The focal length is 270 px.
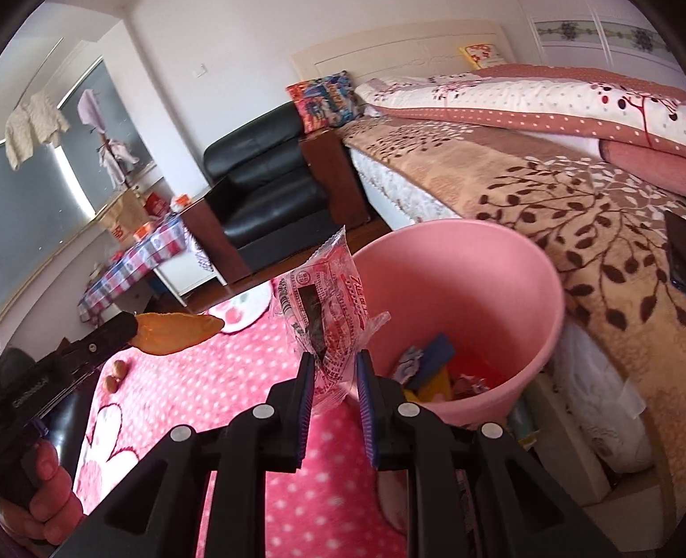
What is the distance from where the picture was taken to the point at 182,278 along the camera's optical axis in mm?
1506

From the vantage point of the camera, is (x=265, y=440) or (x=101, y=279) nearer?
(x=265, y=440)

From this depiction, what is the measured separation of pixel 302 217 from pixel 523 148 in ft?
3.608

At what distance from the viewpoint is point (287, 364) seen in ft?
0.857

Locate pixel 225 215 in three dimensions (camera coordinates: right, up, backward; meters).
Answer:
(-0.642, 0.354, -1.384)

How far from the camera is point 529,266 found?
21.8cm

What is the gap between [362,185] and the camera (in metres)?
1.357

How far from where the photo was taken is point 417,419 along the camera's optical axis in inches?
2.87

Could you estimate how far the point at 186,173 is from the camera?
1652 millimetres

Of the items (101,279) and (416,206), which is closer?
(416,206)

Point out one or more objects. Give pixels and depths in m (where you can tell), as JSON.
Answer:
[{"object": "crinkled clear wrapper", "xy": [329, 319]}, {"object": "orange peel", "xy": [179, 331], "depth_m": 0.159}, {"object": "pink bin", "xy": [508, 274], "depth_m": 0.259}]

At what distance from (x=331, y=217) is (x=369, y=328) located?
1302mm

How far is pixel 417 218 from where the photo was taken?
69.2 centimetres

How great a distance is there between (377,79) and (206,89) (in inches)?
46.68

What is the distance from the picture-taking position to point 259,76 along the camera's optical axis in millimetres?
1443

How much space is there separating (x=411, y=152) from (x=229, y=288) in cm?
129.8

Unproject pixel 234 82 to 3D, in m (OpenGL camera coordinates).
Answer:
(-0.739, 1.384, -1.435)

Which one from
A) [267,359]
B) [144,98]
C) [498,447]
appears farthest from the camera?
[144,98]
